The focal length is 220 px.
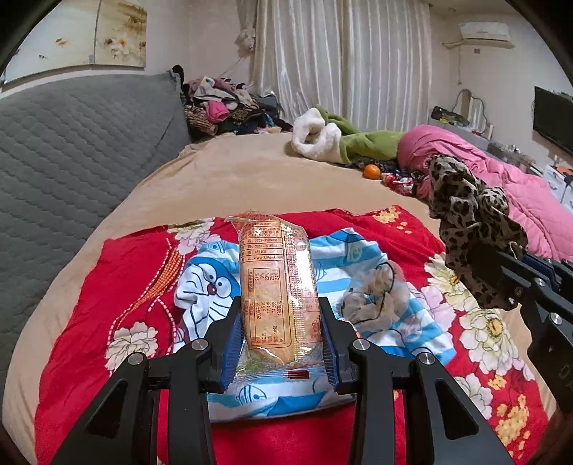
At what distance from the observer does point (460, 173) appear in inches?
3.60

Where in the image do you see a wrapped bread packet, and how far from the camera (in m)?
(278,286), 0.106 m

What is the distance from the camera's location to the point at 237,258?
0.34 meters

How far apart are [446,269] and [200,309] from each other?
45.4 centimetres

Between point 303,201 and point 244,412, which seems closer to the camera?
point 244,412

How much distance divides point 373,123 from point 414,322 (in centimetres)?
268.8

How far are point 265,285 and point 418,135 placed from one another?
2.668ft

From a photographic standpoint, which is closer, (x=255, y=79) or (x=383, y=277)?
(x=383, y=277)

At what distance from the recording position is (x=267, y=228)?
0.12 m

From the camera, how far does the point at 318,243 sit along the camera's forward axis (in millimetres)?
363

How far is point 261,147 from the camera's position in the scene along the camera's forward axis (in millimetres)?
1080

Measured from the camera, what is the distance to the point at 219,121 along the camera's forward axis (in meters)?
1.37

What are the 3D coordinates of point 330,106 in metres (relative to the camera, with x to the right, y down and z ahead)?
(0.520, -1.524, 2.048)

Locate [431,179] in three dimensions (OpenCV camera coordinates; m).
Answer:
(0.092, -0.041, 0.110)

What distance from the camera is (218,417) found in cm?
16.7

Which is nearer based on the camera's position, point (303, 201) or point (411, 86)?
point (303, 201)

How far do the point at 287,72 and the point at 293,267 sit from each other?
2.52 m

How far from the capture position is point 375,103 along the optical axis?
6.756ft

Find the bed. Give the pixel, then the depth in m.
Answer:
(229,179), 0.730 m
